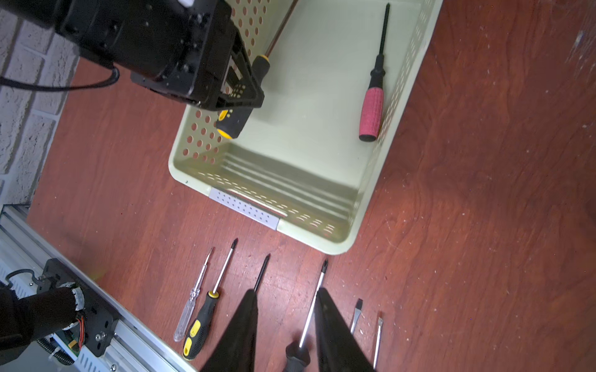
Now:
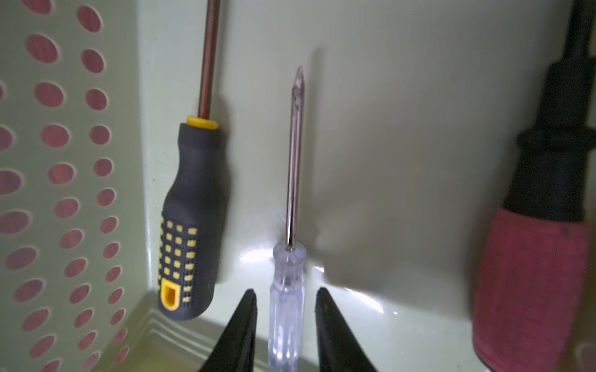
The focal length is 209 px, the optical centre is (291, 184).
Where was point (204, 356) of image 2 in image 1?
[246, 174]
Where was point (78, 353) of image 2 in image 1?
[209, 132]
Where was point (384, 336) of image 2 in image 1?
[331, 147]
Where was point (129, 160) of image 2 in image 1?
hidden
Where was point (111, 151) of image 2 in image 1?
hidden
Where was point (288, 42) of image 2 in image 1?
[313, 46]
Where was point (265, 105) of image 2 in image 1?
[302, 63]
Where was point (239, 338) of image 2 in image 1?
on the gripper
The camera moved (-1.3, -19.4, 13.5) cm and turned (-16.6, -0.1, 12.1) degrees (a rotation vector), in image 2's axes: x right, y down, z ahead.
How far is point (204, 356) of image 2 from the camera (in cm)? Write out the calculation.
In image 1: (246, 174)
Lens distortion: small, but non-square pixels can throw off triangulation
Depth ~ 14.4 cm
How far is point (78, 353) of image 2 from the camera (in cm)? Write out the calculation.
In image 1: (209, 132)
Lens distortion: small, but non-square pixels can throw off triangulation
Depth ~ 10.8 cm
